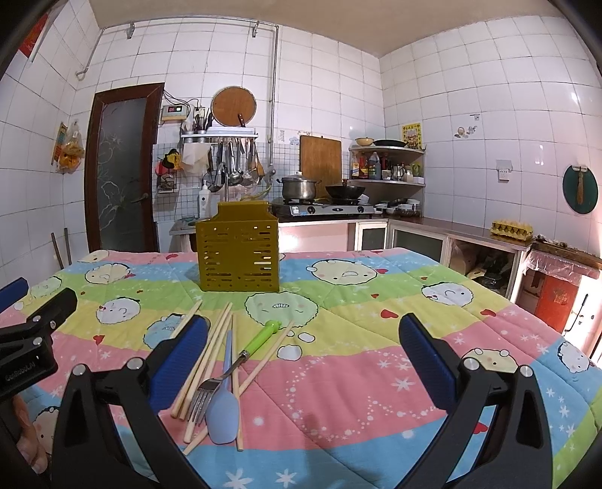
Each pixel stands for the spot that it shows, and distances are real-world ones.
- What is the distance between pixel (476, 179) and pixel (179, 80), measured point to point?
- Just about 2519 millimetres.
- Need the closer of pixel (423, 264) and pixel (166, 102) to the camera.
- Should be pixel (423, 264).
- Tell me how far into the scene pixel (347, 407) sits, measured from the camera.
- That's 163 millimetres.
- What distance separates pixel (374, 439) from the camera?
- About 126 millimetres.
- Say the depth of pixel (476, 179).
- About 1436 millimetres.
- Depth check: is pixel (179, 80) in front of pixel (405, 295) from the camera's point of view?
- No
